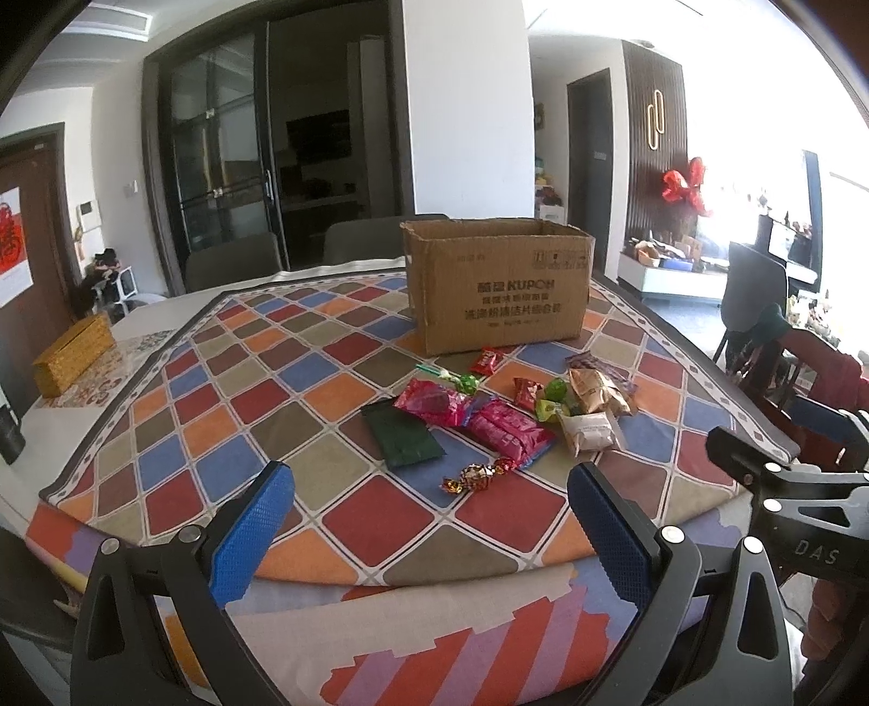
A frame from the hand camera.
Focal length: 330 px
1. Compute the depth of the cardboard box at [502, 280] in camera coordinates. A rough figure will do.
15 inches
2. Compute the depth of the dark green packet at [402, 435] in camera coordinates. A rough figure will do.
12 inches
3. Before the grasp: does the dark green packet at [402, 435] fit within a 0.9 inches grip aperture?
Nope
